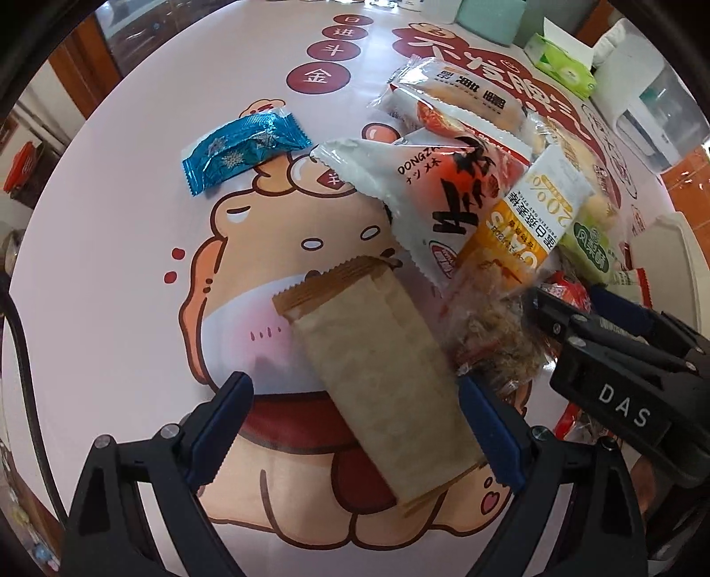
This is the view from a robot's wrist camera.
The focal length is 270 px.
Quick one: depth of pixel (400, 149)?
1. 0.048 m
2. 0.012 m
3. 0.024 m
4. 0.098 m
4
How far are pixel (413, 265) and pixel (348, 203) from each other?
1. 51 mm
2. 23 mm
1
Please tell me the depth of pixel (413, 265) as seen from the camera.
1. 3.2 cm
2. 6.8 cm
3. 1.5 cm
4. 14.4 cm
4
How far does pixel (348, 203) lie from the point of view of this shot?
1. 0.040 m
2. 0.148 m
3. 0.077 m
2
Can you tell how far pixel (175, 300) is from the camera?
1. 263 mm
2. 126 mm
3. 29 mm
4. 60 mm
2
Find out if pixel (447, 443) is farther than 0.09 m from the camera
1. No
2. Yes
2
